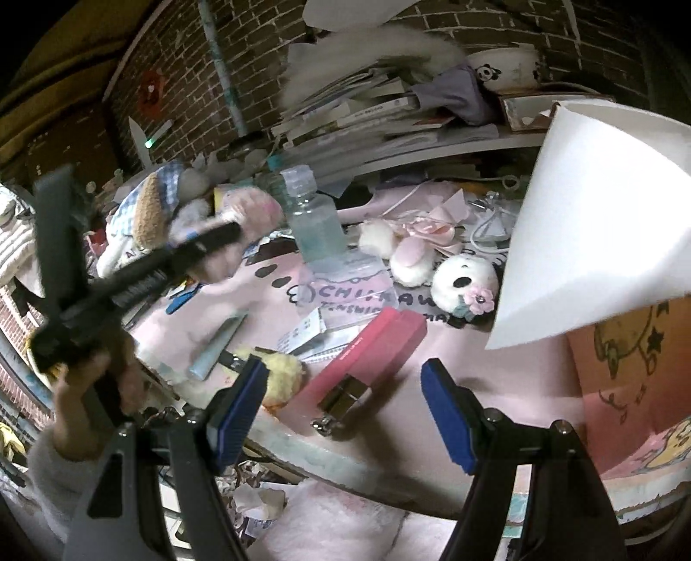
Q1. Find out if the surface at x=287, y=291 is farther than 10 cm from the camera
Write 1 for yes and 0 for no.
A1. 1

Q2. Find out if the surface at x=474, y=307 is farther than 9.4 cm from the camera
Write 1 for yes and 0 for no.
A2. 1

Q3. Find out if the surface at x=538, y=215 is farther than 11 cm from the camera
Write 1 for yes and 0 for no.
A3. 0

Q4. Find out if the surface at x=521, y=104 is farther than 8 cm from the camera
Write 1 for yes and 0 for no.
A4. 1

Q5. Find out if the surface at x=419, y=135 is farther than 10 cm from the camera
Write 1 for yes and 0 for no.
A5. 1

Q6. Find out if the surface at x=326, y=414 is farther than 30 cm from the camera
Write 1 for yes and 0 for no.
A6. 0

